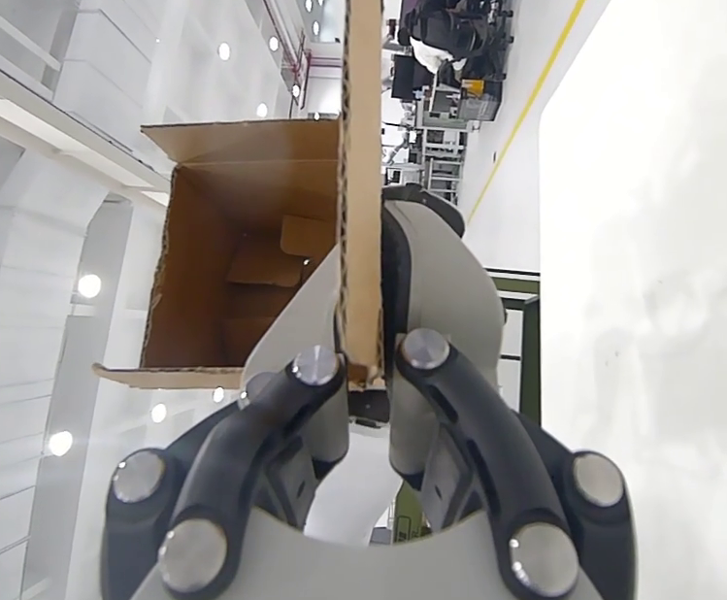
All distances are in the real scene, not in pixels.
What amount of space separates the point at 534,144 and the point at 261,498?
2780 millimetres

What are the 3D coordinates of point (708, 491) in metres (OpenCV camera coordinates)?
(0.206, 0.116, 0.272)

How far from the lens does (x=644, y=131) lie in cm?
34.4

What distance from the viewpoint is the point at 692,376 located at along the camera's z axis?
0.29 metres

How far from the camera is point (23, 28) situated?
3.70 m

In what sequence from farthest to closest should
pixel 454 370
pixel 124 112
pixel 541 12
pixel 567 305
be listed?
1. pixel 124 112
2. pixel 541 12
3. pixel 567 305
4. pixel 454 370

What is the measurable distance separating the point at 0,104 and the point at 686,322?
4.62m

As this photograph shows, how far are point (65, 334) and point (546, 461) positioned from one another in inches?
210.45

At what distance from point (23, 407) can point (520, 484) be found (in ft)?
16.43

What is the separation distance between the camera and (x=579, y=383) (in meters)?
0.48

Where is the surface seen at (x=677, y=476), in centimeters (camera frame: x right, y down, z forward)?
(20.8, 11.8, 30.4)

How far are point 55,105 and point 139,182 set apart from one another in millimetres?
1068

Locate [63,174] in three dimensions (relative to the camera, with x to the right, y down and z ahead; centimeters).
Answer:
(-282.1, -117.0, 429.6)

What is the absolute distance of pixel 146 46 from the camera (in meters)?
4.41

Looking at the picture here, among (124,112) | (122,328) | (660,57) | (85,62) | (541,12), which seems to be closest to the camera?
(660,57)

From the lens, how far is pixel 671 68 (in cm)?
30.2

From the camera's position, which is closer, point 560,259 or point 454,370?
point 454,370

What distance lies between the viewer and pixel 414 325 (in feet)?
0.33

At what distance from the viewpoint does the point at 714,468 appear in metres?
0.27

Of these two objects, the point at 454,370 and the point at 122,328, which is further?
the point at 122,328

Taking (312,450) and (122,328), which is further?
(122,328)

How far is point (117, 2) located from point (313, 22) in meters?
3.11

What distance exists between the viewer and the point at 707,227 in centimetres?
26.9
